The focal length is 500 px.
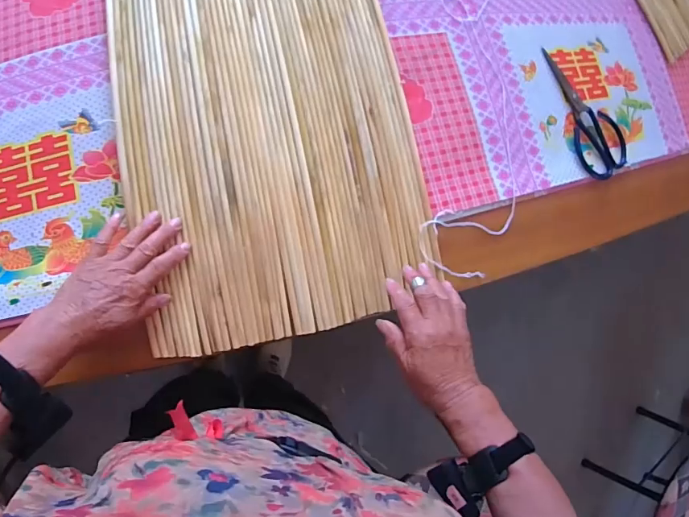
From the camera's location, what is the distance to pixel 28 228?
476 millimetres

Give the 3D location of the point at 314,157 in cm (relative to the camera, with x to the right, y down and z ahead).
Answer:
(-3.2, -11.1, 54.0)

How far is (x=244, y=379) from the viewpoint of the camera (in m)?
1.17

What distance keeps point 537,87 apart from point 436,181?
0.744ft

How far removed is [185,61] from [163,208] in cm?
17.1

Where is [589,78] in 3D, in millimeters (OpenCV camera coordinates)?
(392, -269, 670)

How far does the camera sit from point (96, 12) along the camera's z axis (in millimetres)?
491

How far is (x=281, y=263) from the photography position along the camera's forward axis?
0.53m

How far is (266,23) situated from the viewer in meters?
0.53

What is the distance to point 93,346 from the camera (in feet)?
1.38

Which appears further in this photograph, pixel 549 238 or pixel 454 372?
pixel 549 238

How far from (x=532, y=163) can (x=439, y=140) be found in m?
0.14

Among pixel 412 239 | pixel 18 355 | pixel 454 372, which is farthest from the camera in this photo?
pixel 412 239

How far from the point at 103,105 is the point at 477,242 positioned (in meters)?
0.48

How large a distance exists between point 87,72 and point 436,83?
43.0 cm

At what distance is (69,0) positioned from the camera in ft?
1.58

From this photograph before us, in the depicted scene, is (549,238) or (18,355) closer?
(18,355)

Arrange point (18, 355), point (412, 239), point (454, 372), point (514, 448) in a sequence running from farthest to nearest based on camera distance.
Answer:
point (412, 239), point (454, 372), point (514, 448), point (18, 355)

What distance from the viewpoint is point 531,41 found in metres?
0.64

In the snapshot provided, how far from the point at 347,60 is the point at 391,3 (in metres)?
0.12

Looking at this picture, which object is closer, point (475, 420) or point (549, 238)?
point (475, 420)

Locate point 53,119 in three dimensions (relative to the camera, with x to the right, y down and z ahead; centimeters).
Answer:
(-32.9, -15.8, 47.9)

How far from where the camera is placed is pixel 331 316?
0.54 m
